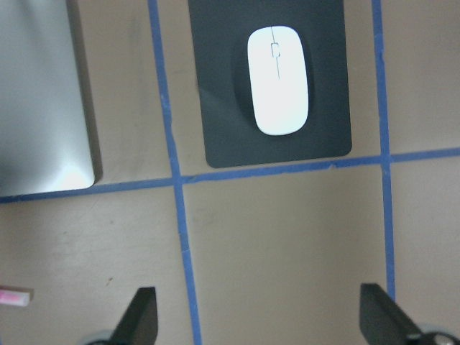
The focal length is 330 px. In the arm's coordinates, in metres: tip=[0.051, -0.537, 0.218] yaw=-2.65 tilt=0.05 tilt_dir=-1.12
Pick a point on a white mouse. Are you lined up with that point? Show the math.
White mouse: pixel (275, 52)
Where the gripper would land: (242, 210)
Offset right in the picture ≈ 0.036 m
Offset up in the picture ≈ 0.168 m
Picture right, in the arm's axes = (cos(yaw), sin(yaw)) = (cos(-2.65), sin(-2.65)) = (-0.882, -0.472)
Picture up, in the arm's axes = (-sin(yaw), cos(yaw)) = (0.472, -0.882)
Move = offset right * picture right + offset up * picture up = 0.036 * (-0.882, -0.472) + 0.168 * (0.472, -0.882) = (0.048, -0.165) m
Target = tip + move = (0.051, -0.537) + (0.048, -0.165) = (0.099, -0.702) m
Length of the move = sqrt(0.048^2 + (-0.165)^2) = 0.172 m
Lined up (within 0.02 m)? 0.172 >= 0.02, so no
